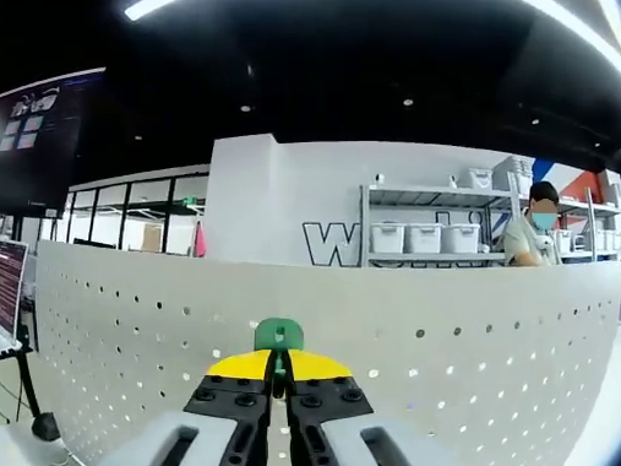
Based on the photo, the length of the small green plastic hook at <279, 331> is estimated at 0.024 meters.
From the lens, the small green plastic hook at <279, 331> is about 0.125 meters away.
